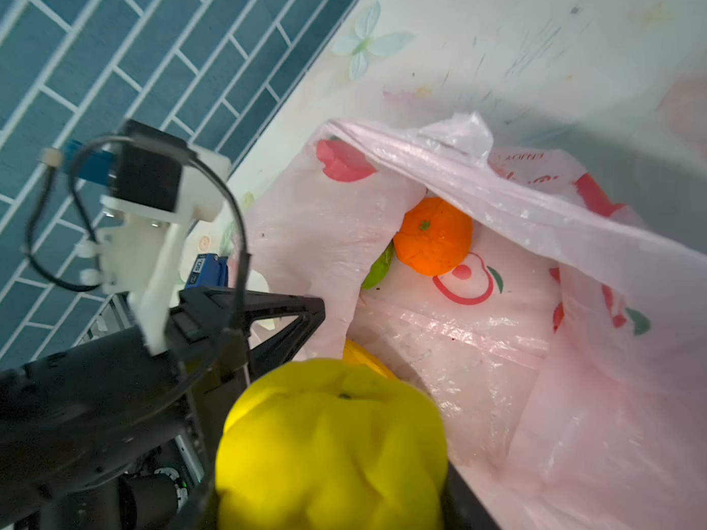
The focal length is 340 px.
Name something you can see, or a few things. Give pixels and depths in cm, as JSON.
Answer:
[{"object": "orange fruit", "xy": [435, 238], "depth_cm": 29.0}]

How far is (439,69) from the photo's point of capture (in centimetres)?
40.5

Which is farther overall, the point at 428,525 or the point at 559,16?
the point at 559,16

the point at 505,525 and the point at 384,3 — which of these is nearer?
the point at 505,525

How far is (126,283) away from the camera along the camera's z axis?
152 mm

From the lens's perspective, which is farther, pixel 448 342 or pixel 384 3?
pixel 384 3

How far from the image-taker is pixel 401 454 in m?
0.077

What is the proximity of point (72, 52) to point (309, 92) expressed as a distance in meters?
0.274

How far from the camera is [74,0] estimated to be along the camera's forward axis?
1.067ft

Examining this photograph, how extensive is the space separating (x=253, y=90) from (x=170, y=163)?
42.8 centimetres

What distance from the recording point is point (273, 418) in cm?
7.7

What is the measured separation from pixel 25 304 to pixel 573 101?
683 millimetres

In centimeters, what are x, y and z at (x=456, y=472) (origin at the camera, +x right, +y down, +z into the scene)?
(2.5, 4.9, 8.7)

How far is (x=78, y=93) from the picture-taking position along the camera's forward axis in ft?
1.189

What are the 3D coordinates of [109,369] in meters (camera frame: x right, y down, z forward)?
(-0.099, 0.040, 0.130)

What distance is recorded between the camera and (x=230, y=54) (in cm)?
45.9

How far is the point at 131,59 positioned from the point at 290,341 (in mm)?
396

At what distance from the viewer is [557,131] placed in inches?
13.00
